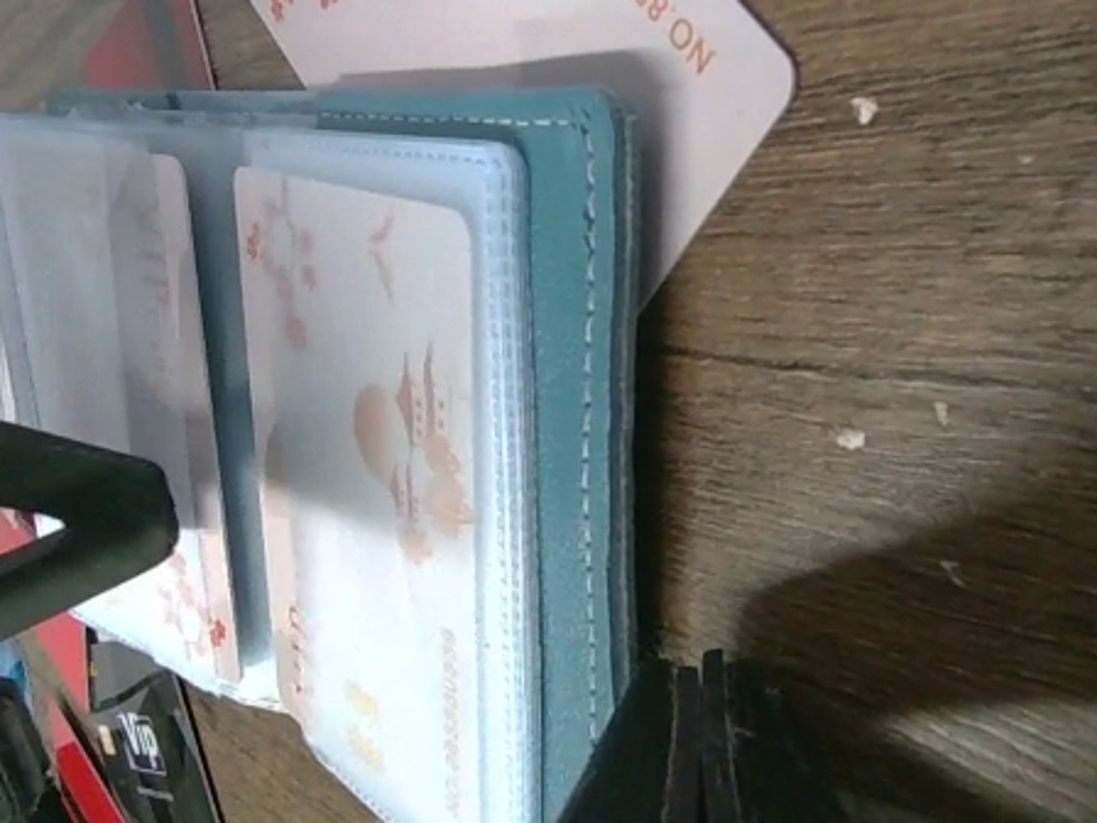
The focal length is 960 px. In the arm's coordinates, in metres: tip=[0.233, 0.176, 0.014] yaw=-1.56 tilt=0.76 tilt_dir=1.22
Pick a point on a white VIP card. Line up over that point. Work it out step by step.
White VIP card: at (358, 280)
Where the gripper would land: (710, 710)
Offset right in the image ≈ -0.045 m
Offset up in the image ≈ 0.040 m
Image right, in the arm's axes = (cos(yaw), sin(yaw)) = (cos(-1.56), sin(-1.56)) = (0.011, -1.000)
Image up, in the arm's axes = (-sin(yaw), cos(yaw)) = (1.000, 0.011)
Move = offset right × image right + offset up × image up = -0.045 × (0.011, -1.000) + 0.040 × (1.000, 0.011) = (0.040, 0.045) m
New position = tip + move = (0.233, 0.176) + (0.040, 0.045) = (0.273, 0.221) m
Length of the move = √(0.040² + 0.045²) = 0.060 m
Already lined up (within 0.02 m)? 0.060 ≥ 0.02, so no
